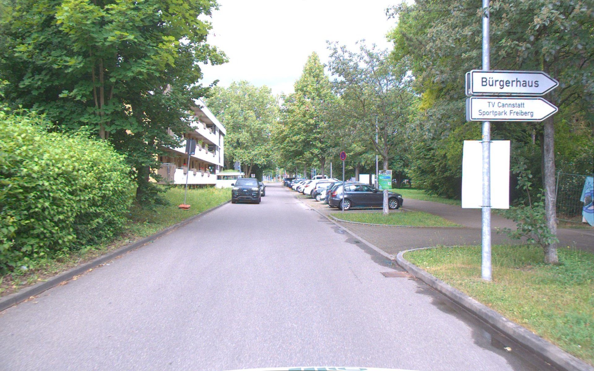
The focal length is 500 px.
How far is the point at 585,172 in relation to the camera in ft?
67.8

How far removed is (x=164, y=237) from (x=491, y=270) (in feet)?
29.4

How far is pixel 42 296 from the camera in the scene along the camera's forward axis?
664cm

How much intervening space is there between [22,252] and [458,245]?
900 cm

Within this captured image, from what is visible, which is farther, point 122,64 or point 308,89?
point 308,89

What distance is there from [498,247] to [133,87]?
410 inches

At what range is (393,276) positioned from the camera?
8809 mm

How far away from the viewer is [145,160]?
1408 centimetres

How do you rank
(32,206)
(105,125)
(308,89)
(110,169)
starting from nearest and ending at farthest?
(32,206)
(110,169)
(105,125)
(308,89)

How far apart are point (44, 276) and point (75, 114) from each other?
7.78 metres

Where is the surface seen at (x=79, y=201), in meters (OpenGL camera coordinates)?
(-3.96, -0.32, -8.91)

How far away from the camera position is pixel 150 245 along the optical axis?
40.0ft

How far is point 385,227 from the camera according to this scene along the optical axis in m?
18.0

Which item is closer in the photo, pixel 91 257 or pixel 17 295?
pixel 17 295

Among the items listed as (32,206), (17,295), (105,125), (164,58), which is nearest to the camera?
(17,295)

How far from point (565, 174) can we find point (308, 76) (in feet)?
95.9

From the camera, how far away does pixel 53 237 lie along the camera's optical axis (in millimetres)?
8155

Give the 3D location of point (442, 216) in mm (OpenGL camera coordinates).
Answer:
(6163, -1426, -21821)

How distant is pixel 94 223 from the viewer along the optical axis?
388 inches

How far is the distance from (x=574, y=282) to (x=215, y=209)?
21.4 m

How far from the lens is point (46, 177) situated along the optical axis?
797cm

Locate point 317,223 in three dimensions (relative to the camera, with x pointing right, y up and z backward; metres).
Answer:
(0.62, -1.55, -19.95)
